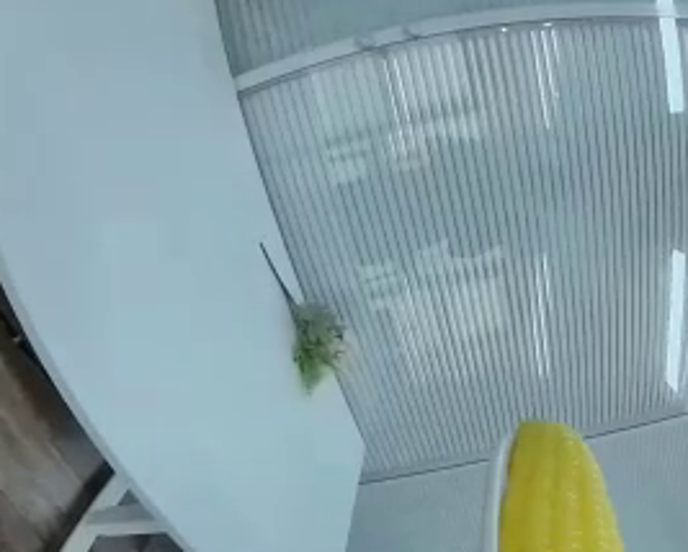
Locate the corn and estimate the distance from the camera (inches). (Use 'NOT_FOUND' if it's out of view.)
(565, 493), 3.7 inches
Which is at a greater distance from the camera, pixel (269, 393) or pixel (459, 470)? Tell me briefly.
Depth comparison of pixel (269, 393) and pixel (459, 470): the farther is pixel (459, 470).
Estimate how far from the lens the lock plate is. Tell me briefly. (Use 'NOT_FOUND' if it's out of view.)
NOT_FOUND
